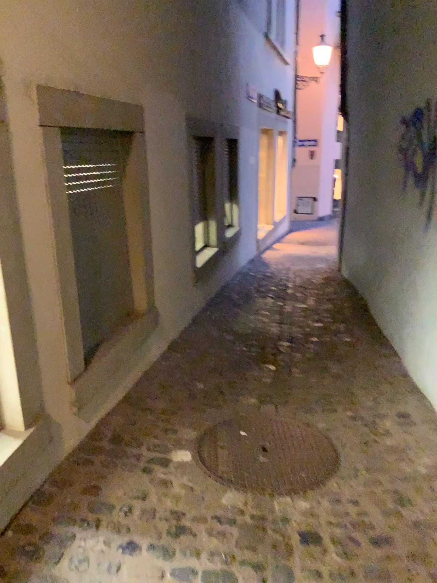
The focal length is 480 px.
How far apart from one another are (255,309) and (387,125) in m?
2.08

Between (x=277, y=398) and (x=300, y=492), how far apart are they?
91 centimetres

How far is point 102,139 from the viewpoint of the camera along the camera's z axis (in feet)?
8.99

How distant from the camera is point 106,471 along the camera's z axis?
2170 millimetres

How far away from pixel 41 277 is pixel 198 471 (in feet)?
3.63

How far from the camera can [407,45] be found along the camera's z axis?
356cm

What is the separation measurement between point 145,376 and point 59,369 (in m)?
1.09

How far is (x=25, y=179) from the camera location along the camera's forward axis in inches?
72.2

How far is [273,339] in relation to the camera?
13.2 ft

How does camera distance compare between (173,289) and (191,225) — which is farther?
(191,225)

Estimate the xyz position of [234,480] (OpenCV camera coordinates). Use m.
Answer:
(0.07, 0.87, 2.15)

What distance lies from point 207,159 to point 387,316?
7.50ft

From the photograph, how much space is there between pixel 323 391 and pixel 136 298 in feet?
4.44

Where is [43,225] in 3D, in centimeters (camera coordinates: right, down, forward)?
(-71, -24, 198)

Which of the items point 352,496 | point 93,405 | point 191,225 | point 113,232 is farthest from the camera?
point 191,225

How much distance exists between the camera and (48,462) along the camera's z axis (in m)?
2.04

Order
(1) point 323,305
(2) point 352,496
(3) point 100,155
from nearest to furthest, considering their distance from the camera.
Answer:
(2) point 352,496, (3) point 100,155, (1) point 323,305

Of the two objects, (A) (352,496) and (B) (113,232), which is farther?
(B) (113,232)

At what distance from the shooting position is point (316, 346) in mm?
3826

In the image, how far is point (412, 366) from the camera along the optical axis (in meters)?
3.17

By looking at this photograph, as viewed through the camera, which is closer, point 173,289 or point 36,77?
point 36,77

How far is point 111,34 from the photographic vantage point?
2.54 meters

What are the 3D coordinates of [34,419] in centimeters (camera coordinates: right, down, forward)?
(-76, 55, 200)
